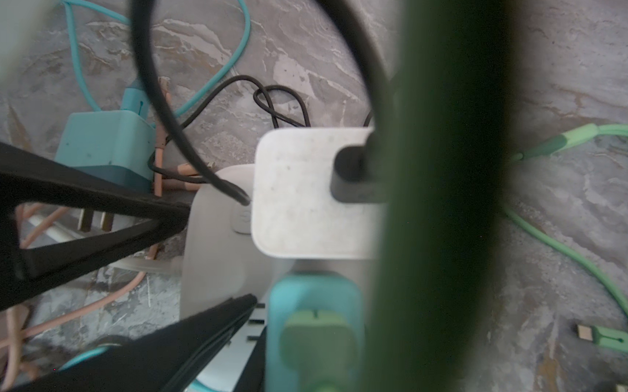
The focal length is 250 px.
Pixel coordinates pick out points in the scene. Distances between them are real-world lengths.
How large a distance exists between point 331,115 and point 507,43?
13.0 centimetres

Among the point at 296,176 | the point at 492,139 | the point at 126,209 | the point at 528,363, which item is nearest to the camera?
the point at 296,176

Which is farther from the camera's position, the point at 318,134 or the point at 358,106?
the point at 358,106

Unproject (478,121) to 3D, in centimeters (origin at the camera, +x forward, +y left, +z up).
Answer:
(16.1, -10.4, 4.5)

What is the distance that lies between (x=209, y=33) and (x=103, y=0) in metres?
0.087

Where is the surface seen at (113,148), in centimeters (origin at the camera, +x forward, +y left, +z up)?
(12.3, 10.4, 2.3)

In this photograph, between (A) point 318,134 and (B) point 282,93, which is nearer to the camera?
(A) point 318,134

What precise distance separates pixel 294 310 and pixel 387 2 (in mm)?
202

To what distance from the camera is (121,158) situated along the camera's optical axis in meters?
0.124

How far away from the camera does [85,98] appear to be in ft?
0.534

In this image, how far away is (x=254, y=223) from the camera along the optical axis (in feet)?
0.196

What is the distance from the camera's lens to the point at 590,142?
0.519 ft

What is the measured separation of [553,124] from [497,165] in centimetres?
4.5

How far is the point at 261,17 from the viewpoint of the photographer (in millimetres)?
175

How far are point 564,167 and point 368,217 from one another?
0.171 meters

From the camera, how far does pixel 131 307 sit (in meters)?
0.138

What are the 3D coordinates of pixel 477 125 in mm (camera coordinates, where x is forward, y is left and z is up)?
(160, -103, 42)

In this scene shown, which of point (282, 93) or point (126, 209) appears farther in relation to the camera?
point (282, 93)

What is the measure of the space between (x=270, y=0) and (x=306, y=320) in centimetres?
20.2

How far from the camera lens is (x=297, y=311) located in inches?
2.55

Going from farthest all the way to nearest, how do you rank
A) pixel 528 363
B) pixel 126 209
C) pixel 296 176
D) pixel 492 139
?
pixel 492 139
pixel 528 363
pixel 126 209
pixel 296 176

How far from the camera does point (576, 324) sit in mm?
138

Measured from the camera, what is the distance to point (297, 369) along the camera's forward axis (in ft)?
0.198
